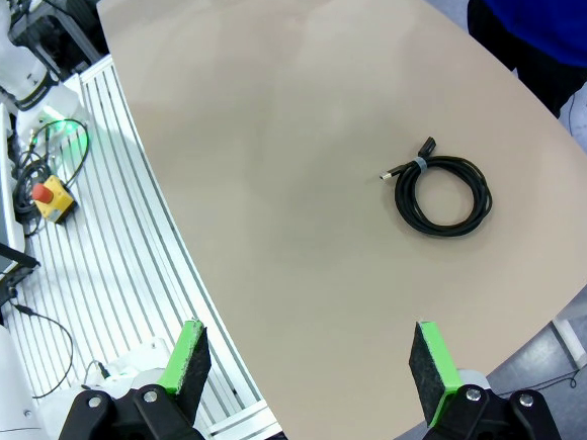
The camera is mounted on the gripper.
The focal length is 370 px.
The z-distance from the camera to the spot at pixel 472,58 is 0.537 m.
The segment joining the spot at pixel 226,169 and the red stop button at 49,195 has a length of 0.454 m.
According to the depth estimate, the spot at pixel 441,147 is 0.487 m from the camera.
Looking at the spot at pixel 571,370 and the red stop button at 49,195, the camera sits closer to the red stop button at 49,195.
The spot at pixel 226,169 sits 0.525 m from the camera.
